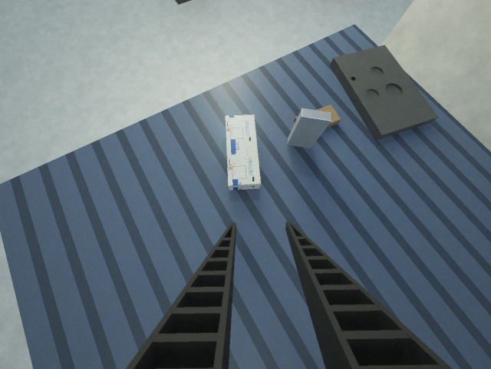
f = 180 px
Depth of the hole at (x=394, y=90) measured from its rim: 4 millimetres
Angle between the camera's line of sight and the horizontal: 73°
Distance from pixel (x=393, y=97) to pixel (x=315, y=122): 199 millimetres
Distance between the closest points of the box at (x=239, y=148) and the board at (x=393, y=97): 190 millimetres
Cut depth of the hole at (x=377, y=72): 3 millimetres
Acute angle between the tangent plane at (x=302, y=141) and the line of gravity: 0°
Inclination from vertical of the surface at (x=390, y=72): 90°
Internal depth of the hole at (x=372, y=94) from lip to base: 3 millimetres
